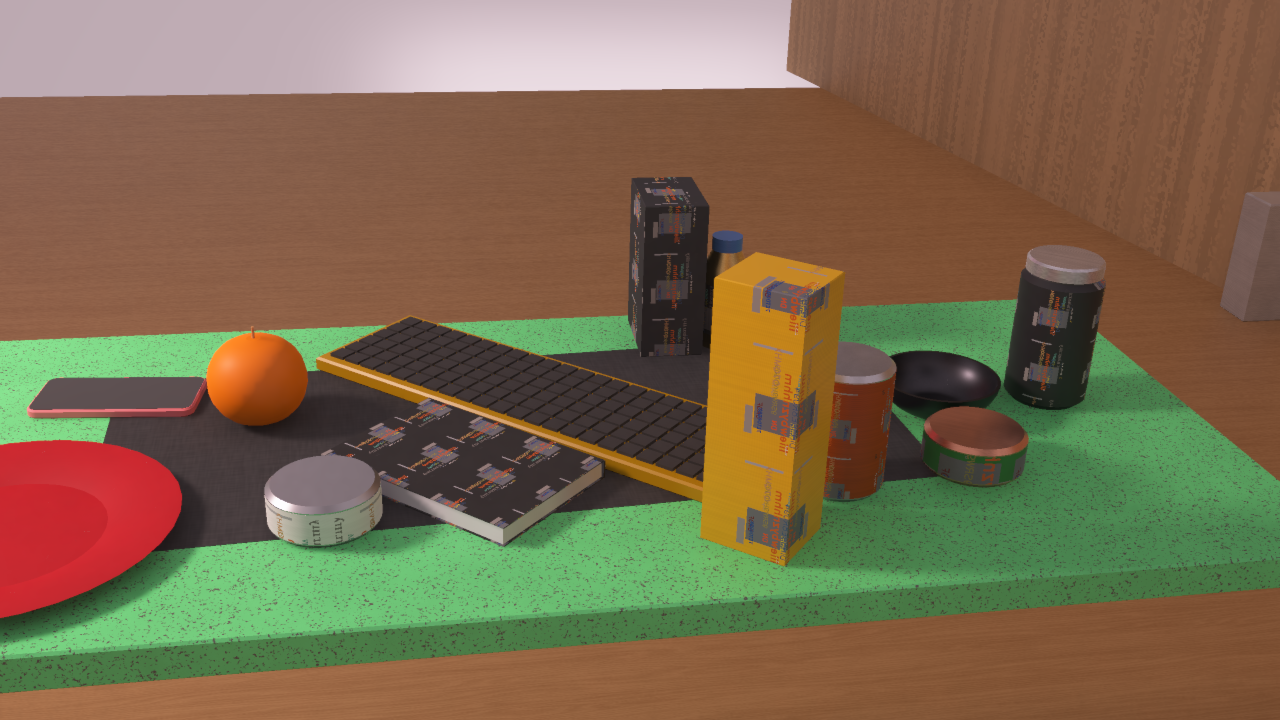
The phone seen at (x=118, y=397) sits 1159 millimetres from the camera.
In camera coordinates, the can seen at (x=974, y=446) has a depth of 1063 millimetres.
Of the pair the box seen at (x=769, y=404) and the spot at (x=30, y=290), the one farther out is the spot at (x=30, y=290).
